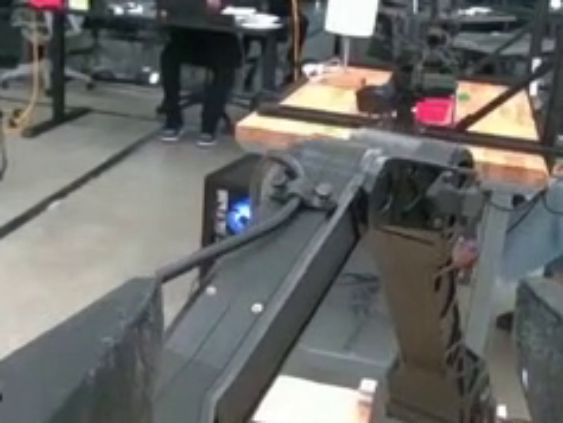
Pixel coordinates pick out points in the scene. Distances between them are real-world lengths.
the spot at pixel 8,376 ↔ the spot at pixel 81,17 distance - 187.9 in
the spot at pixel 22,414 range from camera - 2.6 in
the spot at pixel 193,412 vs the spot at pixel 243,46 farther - the spot at pixel 243,46
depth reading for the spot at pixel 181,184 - 160.8 in
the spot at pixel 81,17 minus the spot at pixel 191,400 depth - 167.4 in
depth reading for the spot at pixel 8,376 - 2.9 in
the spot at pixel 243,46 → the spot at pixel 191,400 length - 171.3 in
